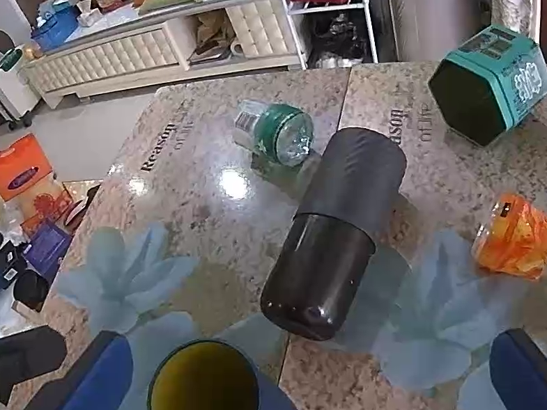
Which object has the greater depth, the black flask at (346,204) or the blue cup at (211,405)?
The black flask is further.

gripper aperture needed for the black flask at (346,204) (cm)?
Something like 7.0 centimeters.

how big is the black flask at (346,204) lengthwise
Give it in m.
0.182 meters.

